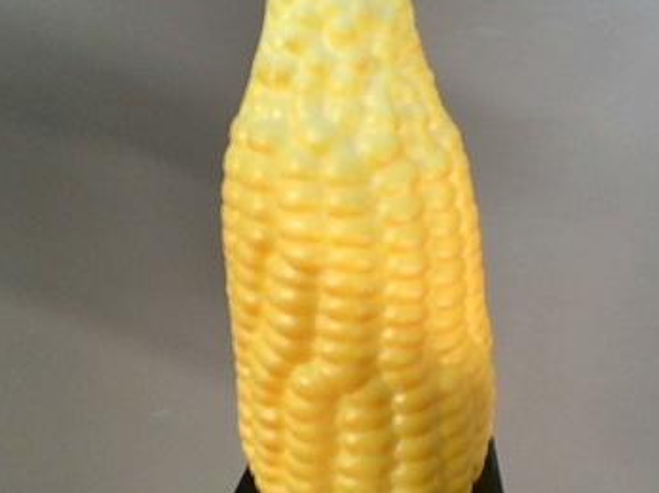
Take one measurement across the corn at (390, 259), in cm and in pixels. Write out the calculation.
True span ≈ 3.9 cm
Endpoints: (229, 274), (479, 252)
Apparent span = √((479 - 229)² + (274 - 252)²) = 251 px
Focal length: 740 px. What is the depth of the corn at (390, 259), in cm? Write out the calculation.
Depth = focal length × true span / apparent span = 740 × 3.9 / 251 = 11.5 cm
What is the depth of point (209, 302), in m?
0.321
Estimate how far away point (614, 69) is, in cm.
25.6
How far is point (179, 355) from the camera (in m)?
0.336
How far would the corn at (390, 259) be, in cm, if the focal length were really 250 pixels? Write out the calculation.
Depth = focal length × true span / apparent span = 250 × 3.9 / 251 = 3.9 cm
